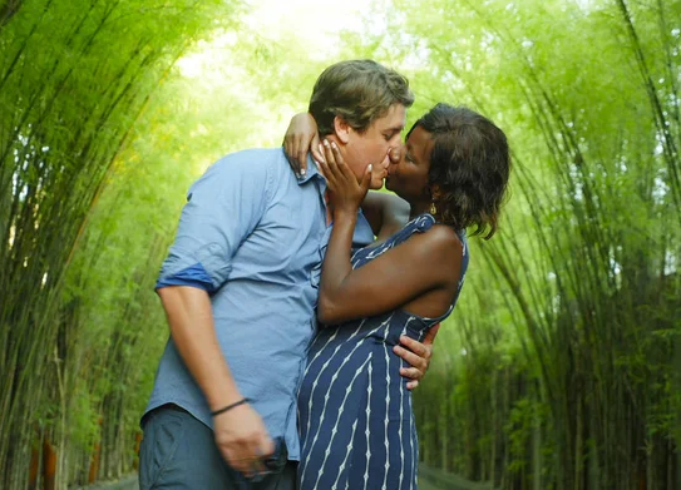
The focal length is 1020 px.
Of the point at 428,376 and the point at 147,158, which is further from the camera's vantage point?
the point at 428,376

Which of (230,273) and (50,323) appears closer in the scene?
(230,273)

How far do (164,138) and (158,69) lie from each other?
1.75 metres

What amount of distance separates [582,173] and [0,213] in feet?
11.3

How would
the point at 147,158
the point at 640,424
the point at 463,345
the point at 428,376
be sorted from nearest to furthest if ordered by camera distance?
the point at 640,424
the point at 147,158
the point at 463,345
the point at 428,376

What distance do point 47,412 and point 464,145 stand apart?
23.3ft

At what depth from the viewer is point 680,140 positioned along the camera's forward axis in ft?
16.2

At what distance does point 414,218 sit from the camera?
2071 millimetres

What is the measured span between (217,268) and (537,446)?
28.2 ft

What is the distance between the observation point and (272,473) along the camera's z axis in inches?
63.6

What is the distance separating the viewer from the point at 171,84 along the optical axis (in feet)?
25.4

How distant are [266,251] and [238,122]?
8.73 metres

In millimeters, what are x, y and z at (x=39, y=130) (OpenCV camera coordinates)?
(-1512, -573, 5138)

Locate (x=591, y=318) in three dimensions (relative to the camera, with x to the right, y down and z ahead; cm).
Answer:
(168, 50, 680)

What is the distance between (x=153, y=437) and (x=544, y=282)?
6693 millimetres

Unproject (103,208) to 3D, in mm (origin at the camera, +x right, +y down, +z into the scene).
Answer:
(-1772, -272, 7639)

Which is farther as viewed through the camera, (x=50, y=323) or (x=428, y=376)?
(x=428, y=376)

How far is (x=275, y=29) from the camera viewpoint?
9.73 metres

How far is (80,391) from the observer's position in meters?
8.97

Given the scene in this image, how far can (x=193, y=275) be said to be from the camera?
61.2 inches

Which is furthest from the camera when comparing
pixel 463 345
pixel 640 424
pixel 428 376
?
pixel 428 376

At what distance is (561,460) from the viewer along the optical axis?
7.98m

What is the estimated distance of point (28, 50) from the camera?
184 inches
